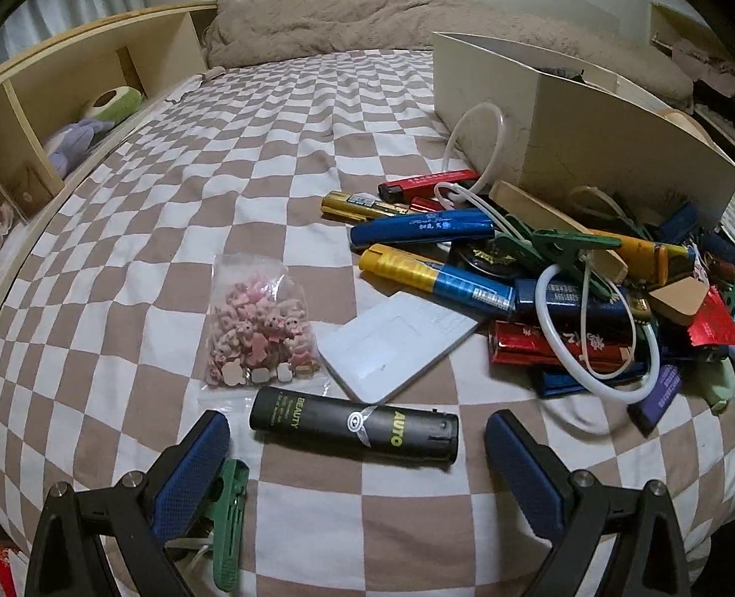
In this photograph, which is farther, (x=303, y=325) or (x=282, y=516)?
(x=303, y=325)

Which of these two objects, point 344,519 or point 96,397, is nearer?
point 344,519

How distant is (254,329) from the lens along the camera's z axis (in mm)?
129

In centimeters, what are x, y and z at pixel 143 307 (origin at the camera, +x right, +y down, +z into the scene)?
(-13.3, 0.2, 14.9)

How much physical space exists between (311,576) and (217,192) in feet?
0.869

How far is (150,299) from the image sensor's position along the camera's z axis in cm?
15.4

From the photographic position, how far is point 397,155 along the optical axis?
0.261 m

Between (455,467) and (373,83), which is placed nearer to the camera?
(455,467)

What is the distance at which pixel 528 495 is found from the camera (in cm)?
6.9

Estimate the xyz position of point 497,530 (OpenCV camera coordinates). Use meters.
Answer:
(0.050, 0.084, 0.083)

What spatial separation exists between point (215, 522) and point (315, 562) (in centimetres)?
3.8

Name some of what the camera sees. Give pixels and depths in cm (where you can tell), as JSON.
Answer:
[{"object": "wooden shelf", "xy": [57, 106]}, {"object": "flat white box", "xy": [398, 347], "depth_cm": 13.2}, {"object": "black lighter", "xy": [352, 425], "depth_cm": 10.3}, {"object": "beige blanket", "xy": [358, 20]}, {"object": "white container", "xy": [583, 131], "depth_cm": 13.2}, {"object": "green clothes peg", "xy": [230, 522], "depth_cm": 7.8}]

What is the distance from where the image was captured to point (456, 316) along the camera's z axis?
0.142 m

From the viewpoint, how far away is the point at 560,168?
0.155 m

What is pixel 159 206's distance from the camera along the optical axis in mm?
225

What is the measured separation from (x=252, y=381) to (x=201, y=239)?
121mm

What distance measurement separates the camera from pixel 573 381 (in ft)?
0.388

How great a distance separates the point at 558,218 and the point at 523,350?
0.078 metres
